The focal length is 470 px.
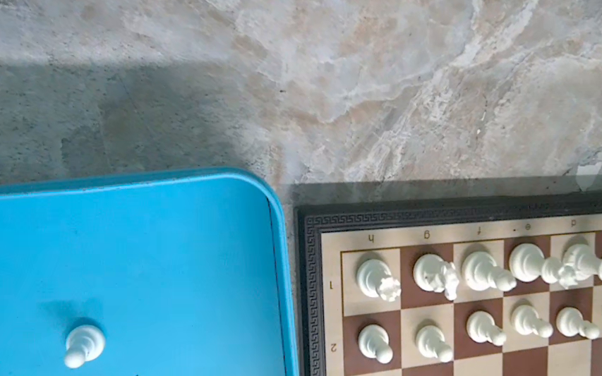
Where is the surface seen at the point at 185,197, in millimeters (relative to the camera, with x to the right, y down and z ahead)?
(-53, 5, 239)

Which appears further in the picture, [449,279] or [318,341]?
[318,341]

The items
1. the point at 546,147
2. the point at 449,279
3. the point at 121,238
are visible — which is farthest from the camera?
the point at 546,147

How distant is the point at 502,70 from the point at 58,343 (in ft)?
0.858

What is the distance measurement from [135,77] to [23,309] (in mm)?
110

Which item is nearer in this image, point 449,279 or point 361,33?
point 449,279

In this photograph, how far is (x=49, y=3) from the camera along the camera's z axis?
0.231 metres

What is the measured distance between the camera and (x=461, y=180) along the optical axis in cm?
26.2

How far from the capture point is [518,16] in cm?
26.3

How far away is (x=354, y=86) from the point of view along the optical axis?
251 millimetres

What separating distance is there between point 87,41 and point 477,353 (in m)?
0.242

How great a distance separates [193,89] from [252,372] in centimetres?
13.5

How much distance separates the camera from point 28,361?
23.2 centimetres

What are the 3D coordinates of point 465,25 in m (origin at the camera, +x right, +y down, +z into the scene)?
(0.091, -0.082, 0.259)

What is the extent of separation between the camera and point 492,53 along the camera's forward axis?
26.2cm

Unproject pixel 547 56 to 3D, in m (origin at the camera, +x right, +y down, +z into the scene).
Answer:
(0.144, -0.071, 0.267)

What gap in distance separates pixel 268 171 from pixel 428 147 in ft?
0.287

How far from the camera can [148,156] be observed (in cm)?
23.9

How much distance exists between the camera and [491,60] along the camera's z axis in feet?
0.859

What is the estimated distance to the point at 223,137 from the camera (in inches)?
9.57

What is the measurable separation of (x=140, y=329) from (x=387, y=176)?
0.469ft

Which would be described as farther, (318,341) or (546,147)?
(546,147)

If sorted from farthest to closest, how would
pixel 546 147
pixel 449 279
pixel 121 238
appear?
pixel 546 147 → pixel 121 238 → pixel 449 279
